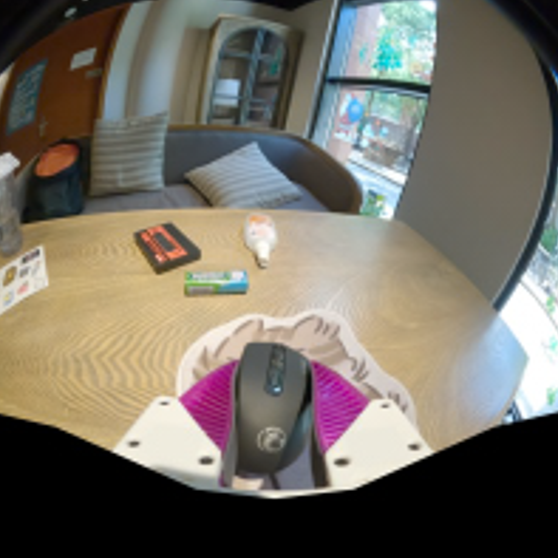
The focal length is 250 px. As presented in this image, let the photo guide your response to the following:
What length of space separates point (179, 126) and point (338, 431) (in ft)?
4.693

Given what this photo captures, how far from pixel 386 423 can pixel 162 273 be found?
347 mm

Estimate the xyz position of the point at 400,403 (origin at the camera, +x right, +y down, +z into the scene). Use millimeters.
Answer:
(145, 148, 240)

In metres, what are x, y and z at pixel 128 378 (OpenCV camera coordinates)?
(-0.156, 0.105, 0.208)

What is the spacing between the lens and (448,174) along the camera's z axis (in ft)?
2.550

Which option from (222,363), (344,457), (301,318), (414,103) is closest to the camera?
(344,457)

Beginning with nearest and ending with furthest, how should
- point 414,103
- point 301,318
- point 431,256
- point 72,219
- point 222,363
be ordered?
point 222,363 → point 301,318 → point 72,219 → point 431,256 → point 414,103

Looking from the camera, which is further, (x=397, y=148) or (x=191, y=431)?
(x=397, y=148)

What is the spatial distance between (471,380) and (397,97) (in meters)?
1.534

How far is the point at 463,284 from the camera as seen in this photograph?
0.517m

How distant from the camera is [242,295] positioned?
34.1 centimetres

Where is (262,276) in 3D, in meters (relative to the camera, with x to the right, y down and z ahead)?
(-0.026, -0.004, 0.385)

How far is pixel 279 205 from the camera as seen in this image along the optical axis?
1151 mm

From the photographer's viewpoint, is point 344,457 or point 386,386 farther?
point 386,386

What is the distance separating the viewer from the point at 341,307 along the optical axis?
0.363 meters

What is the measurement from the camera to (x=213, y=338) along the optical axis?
27.6 centimetres

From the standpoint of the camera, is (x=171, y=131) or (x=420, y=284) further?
(x=171, y=131)

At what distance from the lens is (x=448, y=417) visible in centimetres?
22.4

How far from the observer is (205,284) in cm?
32.3

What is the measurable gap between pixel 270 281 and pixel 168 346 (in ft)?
0.600

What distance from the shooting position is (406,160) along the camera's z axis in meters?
1.190

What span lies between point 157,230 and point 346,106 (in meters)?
1.800

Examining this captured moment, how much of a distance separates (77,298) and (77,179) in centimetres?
104.1
